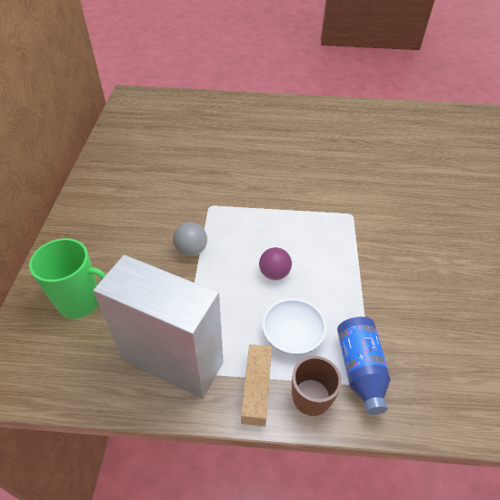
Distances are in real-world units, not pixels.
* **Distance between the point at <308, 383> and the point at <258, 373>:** 8.1 cm
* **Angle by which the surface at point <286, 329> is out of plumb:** 90°
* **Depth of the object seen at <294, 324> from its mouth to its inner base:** 2.7 cm
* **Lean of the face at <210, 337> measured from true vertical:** 0°
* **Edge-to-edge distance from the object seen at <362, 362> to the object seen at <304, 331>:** 1.7 cm
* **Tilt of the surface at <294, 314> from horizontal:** 36°
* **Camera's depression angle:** 49°
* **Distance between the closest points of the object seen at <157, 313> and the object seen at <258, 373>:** 3.8 cm
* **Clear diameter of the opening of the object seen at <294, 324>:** 9.5 cm
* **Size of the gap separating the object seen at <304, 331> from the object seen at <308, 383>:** 2.6 cm
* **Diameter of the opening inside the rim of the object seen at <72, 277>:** 7.9 cm
